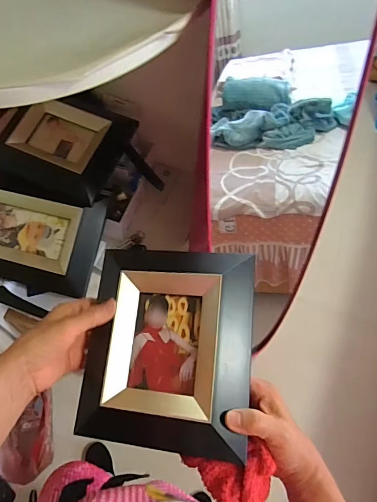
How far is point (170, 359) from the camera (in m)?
0.391
